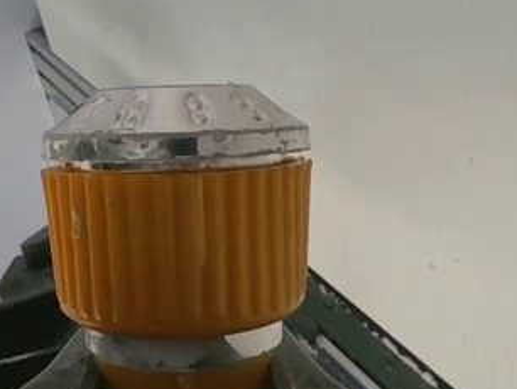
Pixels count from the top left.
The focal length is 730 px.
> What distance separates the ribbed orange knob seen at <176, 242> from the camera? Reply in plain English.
Estimated at 9.1 centimetres.
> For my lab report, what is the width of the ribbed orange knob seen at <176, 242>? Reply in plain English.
Just about 2.2 centimetres.
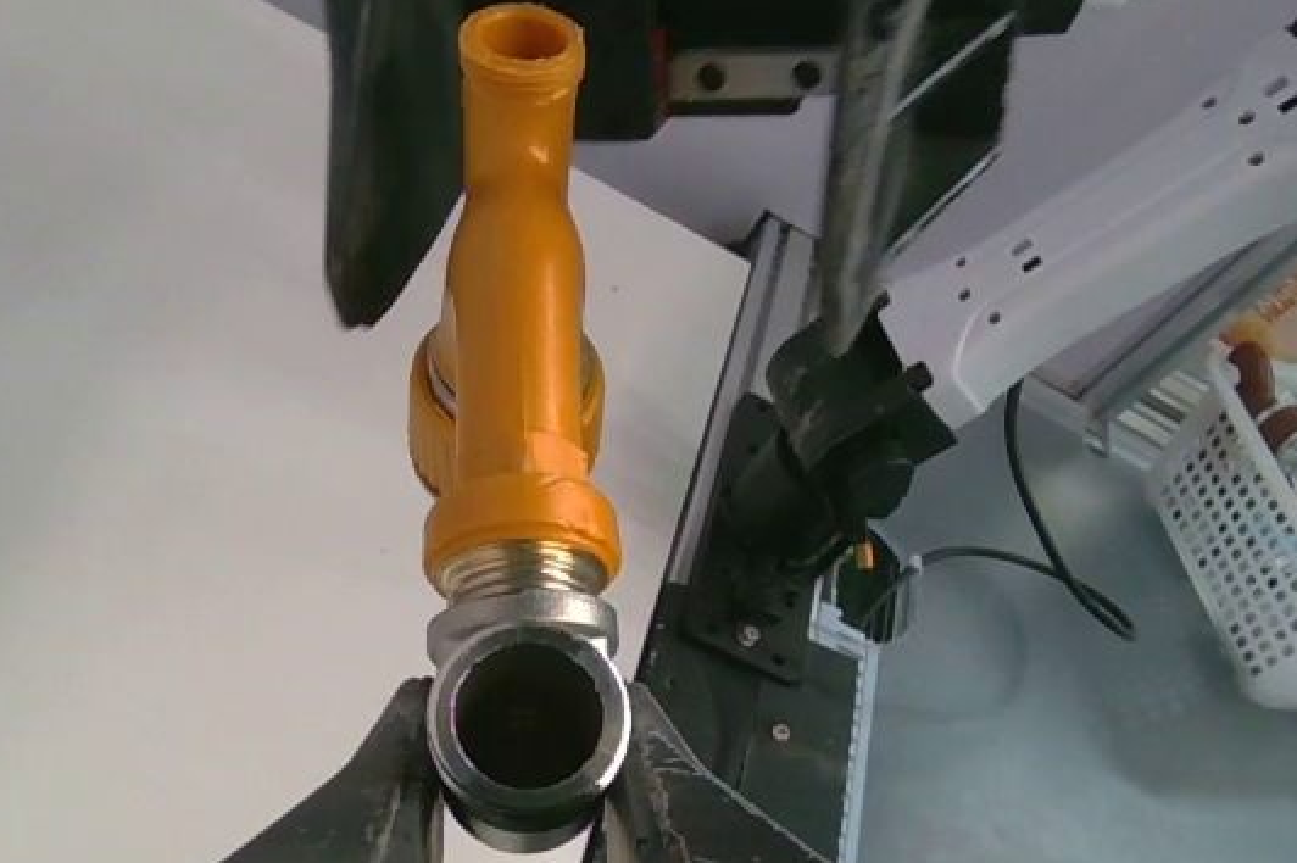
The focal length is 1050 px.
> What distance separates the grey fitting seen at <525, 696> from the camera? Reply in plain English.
Estimated at 12.7 centimetres.
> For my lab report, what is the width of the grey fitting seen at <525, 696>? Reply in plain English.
Just about 2.3 centimetres.
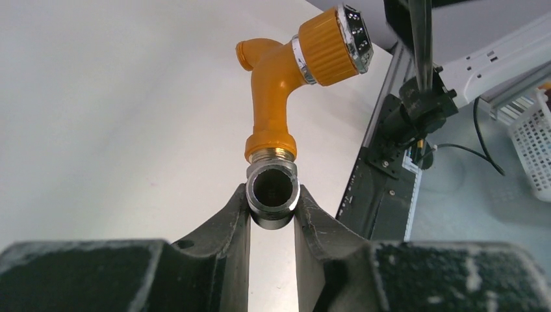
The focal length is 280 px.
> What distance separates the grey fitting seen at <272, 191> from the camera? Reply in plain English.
Estimated at 12.9 centimetres.
